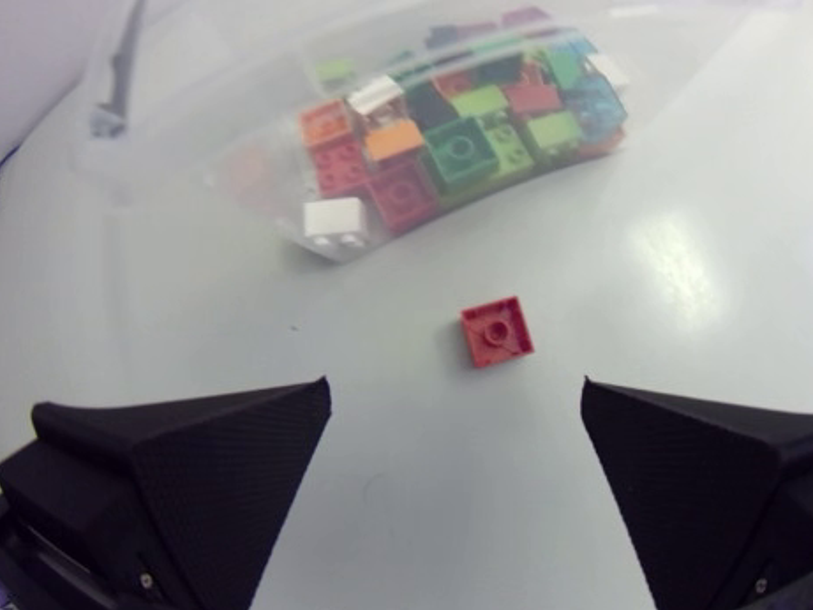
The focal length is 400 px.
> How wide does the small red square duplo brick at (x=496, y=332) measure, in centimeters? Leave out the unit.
3.2
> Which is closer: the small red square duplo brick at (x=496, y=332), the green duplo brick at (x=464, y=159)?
green duplo brick
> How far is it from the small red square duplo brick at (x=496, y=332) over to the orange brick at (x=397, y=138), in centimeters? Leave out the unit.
12.1
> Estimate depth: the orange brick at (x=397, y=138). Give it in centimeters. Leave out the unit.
13.3
